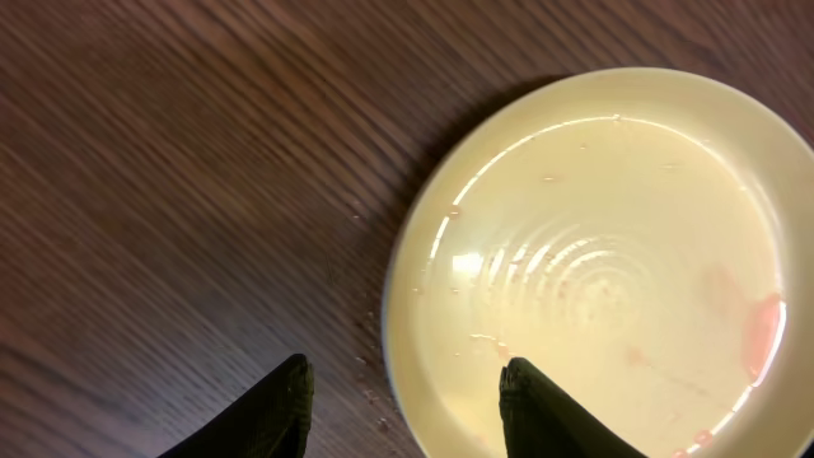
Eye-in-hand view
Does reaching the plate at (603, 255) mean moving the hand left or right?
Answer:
right
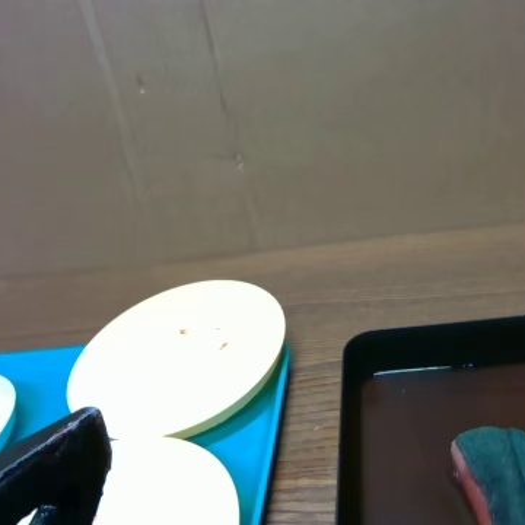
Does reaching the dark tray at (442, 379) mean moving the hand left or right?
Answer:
right
